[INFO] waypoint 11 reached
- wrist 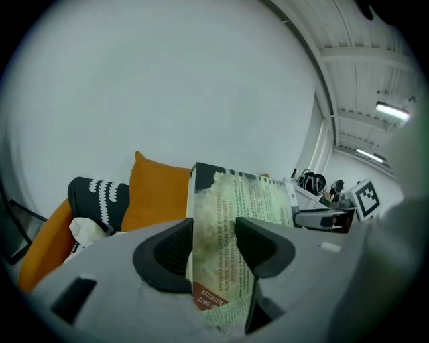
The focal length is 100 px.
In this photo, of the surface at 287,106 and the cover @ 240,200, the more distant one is the surface at 287,106.
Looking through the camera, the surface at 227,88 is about 51.8 cm away.
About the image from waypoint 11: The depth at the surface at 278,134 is 83.7 cm.
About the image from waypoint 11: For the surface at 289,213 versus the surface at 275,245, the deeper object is the surface at 289,213.
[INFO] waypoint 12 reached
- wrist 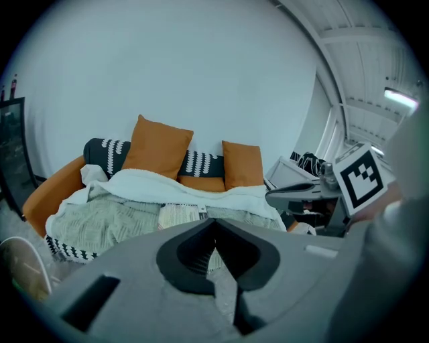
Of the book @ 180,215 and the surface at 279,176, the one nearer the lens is the book @ 180,215.
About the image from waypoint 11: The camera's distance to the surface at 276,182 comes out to 16.7 cm.
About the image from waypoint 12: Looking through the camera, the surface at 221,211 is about 61.3 cm away.
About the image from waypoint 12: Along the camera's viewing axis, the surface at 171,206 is 50.3 cm out.
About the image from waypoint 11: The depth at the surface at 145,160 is 40.2 cm.
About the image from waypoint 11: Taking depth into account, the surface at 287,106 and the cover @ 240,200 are 114.7 cm apart.
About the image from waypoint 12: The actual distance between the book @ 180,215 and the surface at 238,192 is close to 42.2 cm.
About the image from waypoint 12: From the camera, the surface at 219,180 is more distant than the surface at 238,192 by 11.3 cm.
